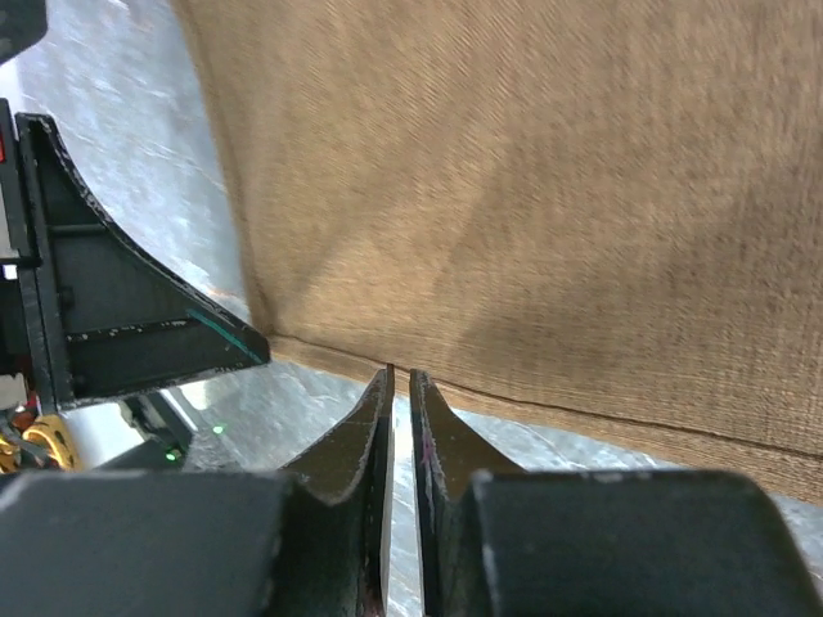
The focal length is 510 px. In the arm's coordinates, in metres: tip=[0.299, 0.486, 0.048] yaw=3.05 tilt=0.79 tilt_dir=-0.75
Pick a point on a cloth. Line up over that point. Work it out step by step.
Cloth: at (549, 205)
Going straight down, the gripper lands at: (459, 342)
Gap right in the image ≈ 0.028 m
Gap up in the image ≈ 0.051 m
Image right, in the arm's axes = (cos(yaw), sin(yaw)) = (cos(3.05), sin(3.05)) = (-0.996, 0.091)
Image up, in the arm's axes = (-sin(yaw), cos(yaw)) = (-0.091, -0.996)
Move = gap right × image right + gap up × image up = 0.028 × (-0.996, 0.091) + 0.051 × (-0.091, -0.996) = (-0.033, -0.048) m
Target = tip + move = (0.299, 0.486) + (-0.033, -0.048) = (0.266, 0.438) m
Distance to move = √((-0.033)² + (-0.048)²) = 0.058 m
Lined up before moving (within 0.02 m)? 0.058 ≥ 0.02, so no
